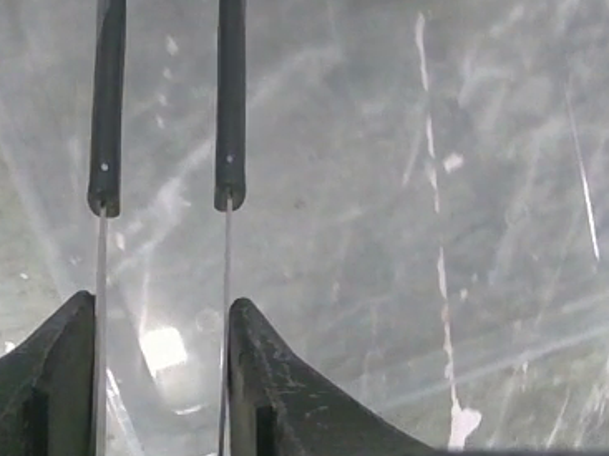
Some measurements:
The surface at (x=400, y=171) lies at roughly 12.3 inches from the camera.
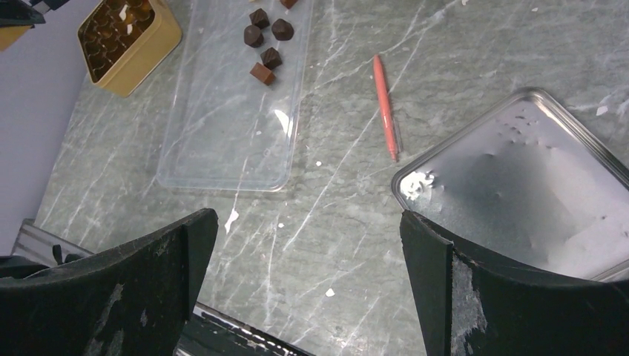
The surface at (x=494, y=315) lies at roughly 2.7 inches from the camera.
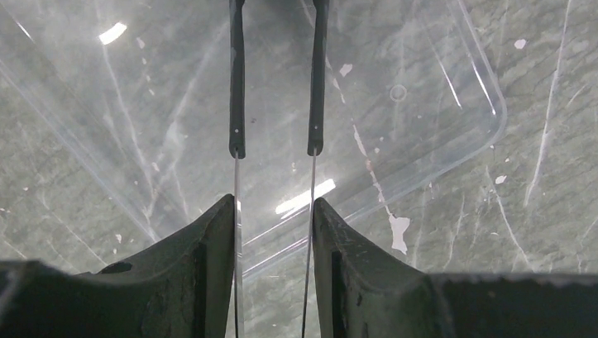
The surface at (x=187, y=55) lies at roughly 8.6 inches from the camera.
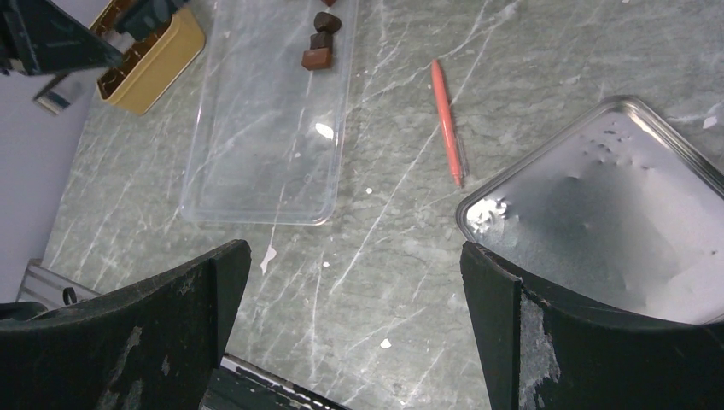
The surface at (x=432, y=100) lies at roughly 15.7 inches from the camera.
